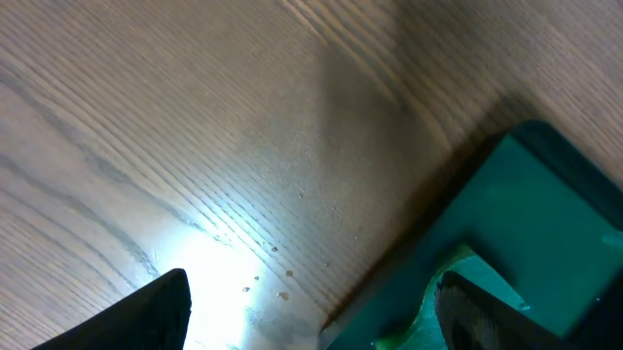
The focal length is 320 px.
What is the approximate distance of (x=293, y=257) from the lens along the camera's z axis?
0.272 meters

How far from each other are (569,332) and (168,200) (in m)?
0.374

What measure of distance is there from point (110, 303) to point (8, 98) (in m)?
0.189

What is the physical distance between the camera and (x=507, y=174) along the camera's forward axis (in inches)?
10.73

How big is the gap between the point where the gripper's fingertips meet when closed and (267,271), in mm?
187

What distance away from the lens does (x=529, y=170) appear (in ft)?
0.896

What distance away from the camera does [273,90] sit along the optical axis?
10.38 inches

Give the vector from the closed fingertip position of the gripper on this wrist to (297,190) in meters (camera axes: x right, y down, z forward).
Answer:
(-0.013, -0.022, 0.174)

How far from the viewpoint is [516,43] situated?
0.269 meters

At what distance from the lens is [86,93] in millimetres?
258

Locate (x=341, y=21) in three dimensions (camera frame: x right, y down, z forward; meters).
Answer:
(0.023, -0.129, 0.263)

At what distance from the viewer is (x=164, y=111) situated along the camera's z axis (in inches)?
10.28

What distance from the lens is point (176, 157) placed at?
0.263m

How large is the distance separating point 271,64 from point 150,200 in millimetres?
153

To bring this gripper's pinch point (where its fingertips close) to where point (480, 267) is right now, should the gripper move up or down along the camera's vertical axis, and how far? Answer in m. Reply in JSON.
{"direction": "down", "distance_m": 0.038}

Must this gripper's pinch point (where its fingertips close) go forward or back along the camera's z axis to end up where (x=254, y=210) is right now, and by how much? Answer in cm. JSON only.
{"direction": "forward", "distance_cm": 17.3}

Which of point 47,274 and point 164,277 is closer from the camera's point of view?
point 164,277

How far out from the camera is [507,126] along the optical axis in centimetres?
27.2

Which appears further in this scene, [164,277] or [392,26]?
[392,26]

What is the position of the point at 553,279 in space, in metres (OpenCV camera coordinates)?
(0.215, 0.093, 0.280)

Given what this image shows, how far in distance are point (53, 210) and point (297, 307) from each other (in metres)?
0.222

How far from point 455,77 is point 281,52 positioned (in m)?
0.148

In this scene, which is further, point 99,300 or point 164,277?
point 99,300

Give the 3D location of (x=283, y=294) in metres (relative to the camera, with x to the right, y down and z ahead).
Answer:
(-0.026, 0.102, 0.273)

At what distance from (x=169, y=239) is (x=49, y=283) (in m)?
0.109
